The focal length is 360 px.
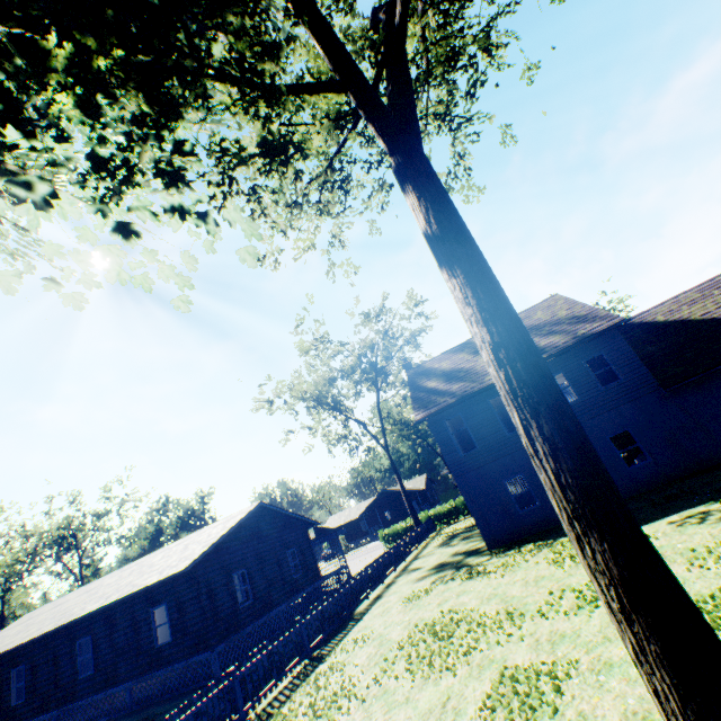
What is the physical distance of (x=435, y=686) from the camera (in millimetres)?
7266

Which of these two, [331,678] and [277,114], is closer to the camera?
[277,114]

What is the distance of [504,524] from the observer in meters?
17.0

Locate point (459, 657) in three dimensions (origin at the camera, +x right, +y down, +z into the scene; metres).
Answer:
(2.18, 6.57, 7.98)

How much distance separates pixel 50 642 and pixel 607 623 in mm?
25697

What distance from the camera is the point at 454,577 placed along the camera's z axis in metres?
15.0

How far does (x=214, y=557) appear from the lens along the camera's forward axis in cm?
1773

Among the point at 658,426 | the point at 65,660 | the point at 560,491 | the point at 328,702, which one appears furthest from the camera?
the point at 65,660

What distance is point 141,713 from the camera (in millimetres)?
14953

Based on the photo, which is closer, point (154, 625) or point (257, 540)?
point (154, 625)

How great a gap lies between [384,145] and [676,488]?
16.9 meters

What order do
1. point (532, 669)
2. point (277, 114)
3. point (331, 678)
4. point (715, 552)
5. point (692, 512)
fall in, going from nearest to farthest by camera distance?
point (277, 114), point (532, 669), point (715, 552), point (331, 678), point (692, 512)

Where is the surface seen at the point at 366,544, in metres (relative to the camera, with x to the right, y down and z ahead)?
(1.01, 30.11, 58.94)

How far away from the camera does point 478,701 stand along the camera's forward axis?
6.21 metres

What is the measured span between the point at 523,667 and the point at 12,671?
2698 cm

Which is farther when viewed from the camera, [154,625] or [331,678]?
[154,625]

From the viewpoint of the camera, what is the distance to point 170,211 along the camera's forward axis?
8.27 m

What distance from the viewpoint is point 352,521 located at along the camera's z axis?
6550 cm

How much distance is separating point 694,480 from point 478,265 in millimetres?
16493

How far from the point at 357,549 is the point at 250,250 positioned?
5810 centimetres

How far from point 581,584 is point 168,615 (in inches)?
681

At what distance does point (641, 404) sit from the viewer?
16.2 metres

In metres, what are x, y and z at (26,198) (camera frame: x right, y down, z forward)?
(-5.98, -2.89, 6.45)
